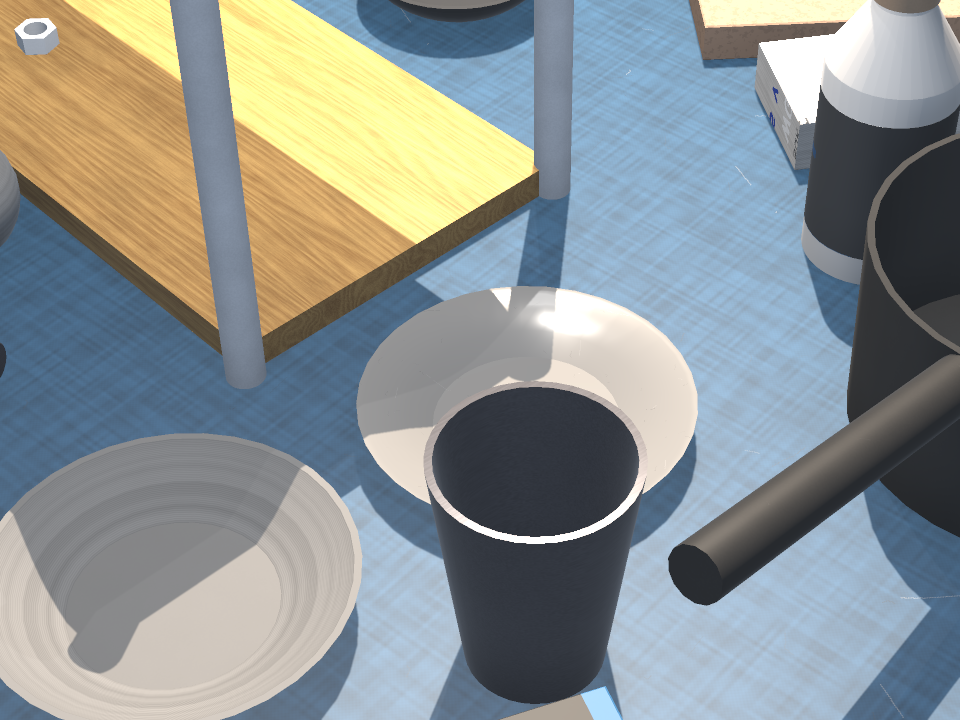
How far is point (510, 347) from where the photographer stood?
857mm

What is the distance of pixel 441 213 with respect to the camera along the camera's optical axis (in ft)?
2.990

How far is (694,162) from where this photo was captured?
96.3 centimetres

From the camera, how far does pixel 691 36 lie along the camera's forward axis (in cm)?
104.4

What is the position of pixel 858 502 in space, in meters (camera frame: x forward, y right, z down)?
(0.794, 0.156, 0.059)

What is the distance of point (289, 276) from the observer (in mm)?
880

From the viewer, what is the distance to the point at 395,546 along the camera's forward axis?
781 millimetres

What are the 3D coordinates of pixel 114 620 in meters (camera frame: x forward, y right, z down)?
(0.750, -0.143, 0.102)

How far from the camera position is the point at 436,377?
0.842 metres

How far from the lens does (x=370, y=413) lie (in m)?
0.813

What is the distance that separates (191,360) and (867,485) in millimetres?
331

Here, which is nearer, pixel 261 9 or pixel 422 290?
pixel 422 290

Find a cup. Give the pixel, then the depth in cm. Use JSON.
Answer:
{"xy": [535, 489], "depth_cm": 72.6}

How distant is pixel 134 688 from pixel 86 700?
0.071ft

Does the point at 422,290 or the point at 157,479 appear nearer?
the point at 157,479

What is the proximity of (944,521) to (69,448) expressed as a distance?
368 mm

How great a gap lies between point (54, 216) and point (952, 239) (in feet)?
1.393

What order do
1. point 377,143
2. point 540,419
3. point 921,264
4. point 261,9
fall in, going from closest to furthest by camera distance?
point 540,419 → point 921,264 → point 377,143 → point 261,9
